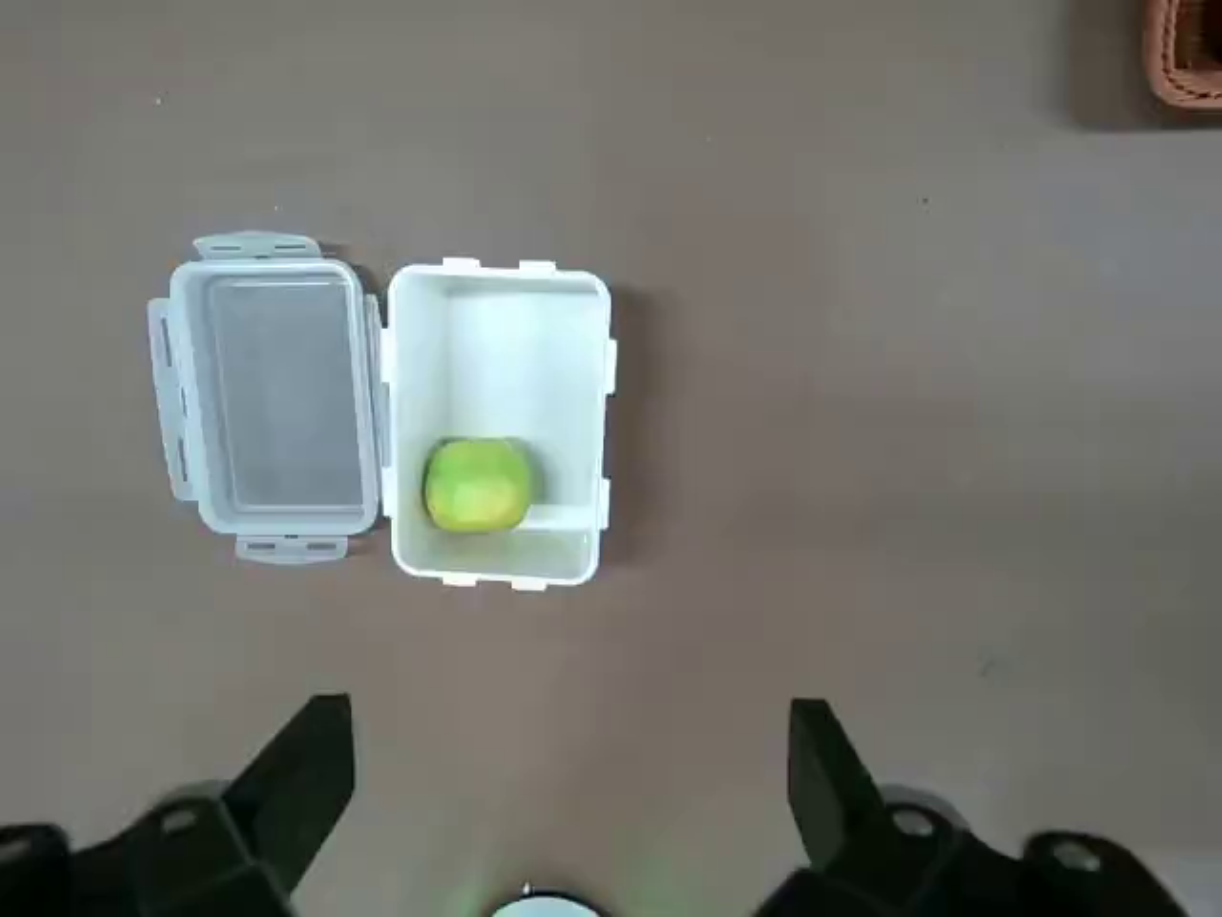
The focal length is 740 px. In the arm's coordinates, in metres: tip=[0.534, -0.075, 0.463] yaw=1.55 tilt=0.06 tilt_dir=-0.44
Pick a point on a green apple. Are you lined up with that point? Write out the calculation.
Green apple: pixel (478, 484)
Going straight down, the gripper lands at: (626, 430)
Offset right in the image ≈ -0.105 m
Offset up in the image ≈ -0.028 m
Image right, in the arm's axes = (cos(yaw), sin(yaw)) = (cos(1.55), sin(1.55)) = (0.021, 1.000)
Image up, in the arm's axes = (-sin(yaw), cos(yaw)) = (-1.000, 0.021)
Move = offset right × image right + offset up × image up = -0.105 × (0.021, 1.000) + (-0.028) × (-1.000, 0.021) = (0.026, -0.106) m
Target = tip + move = (0.534, -0.075) + (0.026, -0.106) = (0.560, -0.181) m
Distance to move = √(0.026² + (-0.106)²) = 0.109 m
Lined up (within 0.02 m)? 0.109 ≥ 0.02, so no
